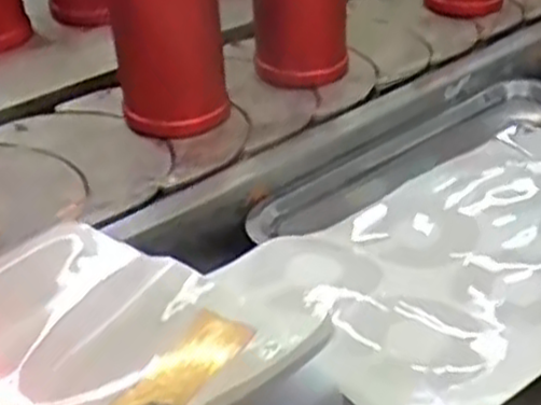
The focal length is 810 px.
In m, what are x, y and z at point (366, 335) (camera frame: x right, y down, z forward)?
(0.056, 0.078, 0.470)

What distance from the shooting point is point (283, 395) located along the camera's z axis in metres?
0.436

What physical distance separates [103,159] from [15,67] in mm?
192

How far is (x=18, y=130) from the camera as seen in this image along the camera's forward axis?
0.724 m

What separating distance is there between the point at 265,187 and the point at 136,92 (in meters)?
0.148

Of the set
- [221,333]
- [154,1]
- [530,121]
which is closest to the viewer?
[221,333]

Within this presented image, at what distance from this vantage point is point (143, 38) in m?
0.682

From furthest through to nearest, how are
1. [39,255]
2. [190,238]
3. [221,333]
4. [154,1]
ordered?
1. [154,1]
2. [190,238]
3. [39,255]
4. [221,333]

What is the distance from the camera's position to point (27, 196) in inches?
25.73

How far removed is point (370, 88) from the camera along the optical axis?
29.45 inches

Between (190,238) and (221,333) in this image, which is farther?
(190,238)

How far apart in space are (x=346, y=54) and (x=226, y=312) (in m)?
0.395

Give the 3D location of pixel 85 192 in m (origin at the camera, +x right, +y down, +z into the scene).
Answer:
(-0.138, -0.008, 0.647)

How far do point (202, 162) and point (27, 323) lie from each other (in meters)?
0.220

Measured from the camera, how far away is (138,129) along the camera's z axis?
718 millimetres

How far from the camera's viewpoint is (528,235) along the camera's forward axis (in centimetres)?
60.1

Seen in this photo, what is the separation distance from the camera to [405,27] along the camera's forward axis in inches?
32.99

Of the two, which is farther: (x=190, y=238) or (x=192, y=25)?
(x=192, y=25)

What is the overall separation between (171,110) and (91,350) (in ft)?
0.938

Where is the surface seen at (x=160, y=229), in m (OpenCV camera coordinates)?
(-0.079, 0.020, 0.610)

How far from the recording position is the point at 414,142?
769mm

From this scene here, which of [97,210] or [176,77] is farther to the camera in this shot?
[176,77]

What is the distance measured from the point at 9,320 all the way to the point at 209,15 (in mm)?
302
